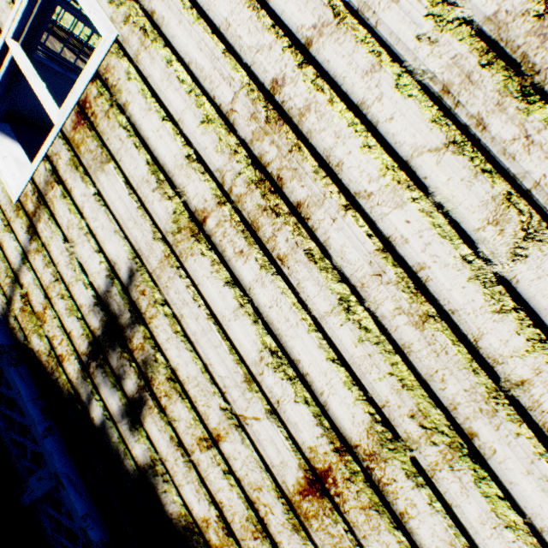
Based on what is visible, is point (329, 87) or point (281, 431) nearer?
point (329, 87)

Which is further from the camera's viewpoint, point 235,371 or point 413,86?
point 235,371

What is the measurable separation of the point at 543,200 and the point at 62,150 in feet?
9.34

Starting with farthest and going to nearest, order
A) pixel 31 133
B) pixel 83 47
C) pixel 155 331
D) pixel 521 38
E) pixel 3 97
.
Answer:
pixel 83 47
pixel 31 133
pixel 3 97
pixel 155 331
pixel 521 38

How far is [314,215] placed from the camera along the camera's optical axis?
137 centimetres

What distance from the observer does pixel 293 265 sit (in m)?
1.43

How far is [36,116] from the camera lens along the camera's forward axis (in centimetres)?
446

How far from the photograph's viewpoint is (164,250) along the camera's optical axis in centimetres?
174

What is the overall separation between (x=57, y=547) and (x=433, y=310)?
3917mm

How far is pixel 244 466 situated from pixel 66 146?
2.51 m

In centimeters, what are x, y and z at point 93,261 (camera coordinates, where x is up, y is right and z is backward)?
(9, -131, -199)

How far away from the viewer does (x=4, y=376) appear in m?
2.75

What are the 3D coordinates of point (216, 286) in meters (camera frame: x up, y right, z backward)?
(-0.07, -0.34, -1.62)

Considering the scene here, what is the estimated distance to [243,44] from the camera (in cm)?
144

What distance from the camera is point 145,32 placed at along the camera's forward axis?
1.66 meters

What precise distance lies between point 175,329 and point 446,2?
6.78 feet

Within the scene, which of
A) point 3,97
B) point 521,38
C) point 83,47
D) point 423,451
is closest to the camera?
point 521,38

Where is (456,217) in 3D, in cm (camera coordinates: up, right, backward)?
(23, 76, -115)

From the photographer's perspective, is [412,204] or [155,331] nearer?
[412,204]

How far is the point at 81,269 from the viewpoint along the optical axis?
2.05 m

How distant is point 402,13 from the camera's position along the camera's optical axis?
3.81 feet

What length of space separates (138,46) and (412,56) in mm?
1597

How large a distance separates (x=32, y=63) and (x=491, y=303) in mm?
5992
